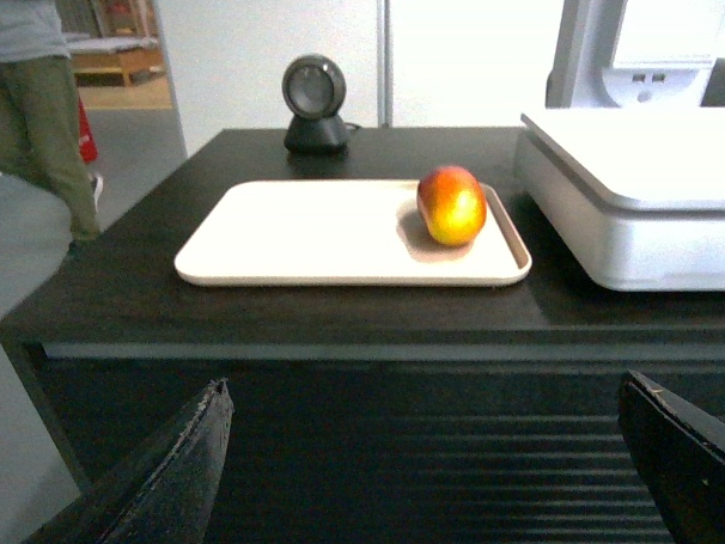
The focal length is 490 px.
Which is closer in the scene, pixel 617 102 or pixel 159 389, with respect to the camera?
pixel 159 389

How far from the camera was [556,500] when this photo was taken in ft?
1.349

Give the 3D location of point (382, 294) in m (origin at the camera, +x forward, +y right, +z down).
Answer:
(0.387, 0.016, 0.018)

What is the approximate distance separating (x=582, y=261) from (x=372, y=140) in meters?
0.482

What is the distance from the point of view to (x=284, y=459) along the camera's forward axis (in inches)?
15.50

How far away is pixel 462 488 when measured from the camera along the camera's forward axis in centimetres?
40.6

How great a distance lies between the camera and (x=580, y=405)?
0.363m

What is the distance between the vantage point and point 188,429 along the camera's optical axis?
3.29 inches

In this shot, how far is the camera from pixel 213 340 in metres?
0.360

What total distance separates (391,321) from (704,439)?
0.283 metres

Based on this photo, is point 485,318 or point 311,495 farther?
point 311,495

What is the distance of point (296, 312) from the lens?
14.58 inches

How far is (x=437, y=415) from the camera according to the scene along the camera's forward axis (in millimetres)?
372

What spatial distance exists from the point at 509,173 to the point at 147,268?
1.442 feet

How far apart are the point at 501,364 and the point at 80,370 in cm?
32.2

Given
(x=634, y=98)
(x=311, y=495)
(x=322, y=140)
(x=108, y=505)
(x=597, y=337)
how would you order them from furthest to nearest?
(x=322, y=140) → (x=634, y=98) → (x=311, y=495) → (x=597, y=337) → (x=108, y=505)

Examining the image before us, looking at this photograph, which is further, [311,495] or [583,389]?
[311,495]

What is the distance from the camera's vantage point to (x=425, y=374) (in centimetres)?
35.7

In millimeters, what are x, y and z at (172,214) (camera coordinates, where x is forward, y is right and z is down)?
(540, -209, -63)

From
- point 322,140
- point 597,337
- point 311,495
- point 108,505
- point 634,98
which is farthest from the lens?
point 322,140

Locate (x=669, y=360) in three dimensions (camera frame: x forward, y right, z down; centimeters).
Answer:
(34.4, 22.5, 6.5)

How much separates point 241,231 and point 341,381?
0.208m

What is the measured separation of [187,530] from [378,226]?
0.420 m
